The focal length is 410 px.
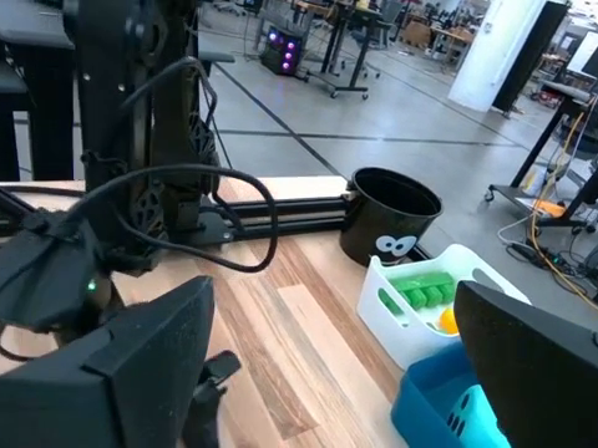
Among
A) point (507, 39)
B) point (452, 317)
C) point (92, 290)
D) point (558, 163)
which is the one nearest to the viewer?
point (92, 290)

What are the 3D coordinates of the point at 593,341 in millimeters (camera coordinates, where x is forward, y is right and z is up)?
(70, 52, -21)

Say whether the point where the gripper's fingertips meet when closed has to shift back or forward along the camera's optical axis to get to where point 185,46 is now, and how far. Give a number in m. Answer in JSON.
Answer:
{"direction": "forward", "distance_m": 0.222}

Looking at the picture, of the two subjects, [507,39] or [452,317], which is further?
[507,39]

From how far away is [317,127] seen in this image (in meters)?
3.872

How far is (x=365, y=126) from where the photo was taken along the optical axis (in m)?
4.322

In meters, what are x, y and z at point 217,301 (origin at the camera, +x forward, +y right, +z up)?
(0.491, -0.099, -0.095)

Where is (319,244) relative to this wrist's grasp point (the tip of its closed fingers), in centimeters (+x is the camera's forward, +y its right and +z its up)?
(54.8, 2.3, -1.4)

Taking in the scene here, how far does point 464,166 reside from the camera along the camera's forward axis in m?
4.112

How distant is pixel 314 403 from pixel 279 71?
16.879 ft

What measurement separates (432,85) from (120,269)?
272.14 inches

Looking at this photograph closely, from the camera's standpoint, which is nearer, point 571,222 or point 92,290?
point 92,290

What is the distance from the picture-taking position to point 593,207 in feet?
10.162

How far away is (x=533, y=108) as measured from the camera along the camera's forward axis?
20.372 ft

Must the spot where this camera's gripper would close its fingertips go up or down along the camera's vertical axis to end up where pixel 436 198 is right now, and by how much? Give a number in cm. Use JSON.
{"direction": "up", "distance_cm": 5.9}

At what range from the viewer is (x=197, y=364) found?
0.094 metres

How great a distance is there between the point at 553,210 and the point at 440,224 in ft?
3.539

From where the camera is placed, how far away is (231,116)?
351.5cm

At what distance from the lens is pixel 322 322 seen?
20.14 inches

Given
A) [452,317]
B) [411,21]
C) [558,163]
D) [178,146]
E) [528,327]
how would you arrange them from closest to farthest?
[528,327] < [178,146] < [452,317] < [558,163] < [411,21]

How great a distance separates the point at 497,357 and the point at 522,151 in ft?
19.168

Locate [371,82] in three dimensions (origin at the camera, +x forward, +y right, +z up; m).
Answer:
(5.946, 1.069, 2.078)

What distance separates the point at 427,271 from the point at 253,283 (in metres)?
0.255

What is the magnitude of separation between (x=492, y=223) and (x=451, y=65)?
403.3cm

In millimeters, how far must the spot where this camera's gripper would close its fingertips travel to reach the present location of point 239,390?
335

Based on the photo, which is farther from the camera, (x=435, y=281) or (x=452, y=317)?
(x=435, y=281)

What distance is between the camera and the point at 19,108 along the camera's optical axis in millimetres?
714
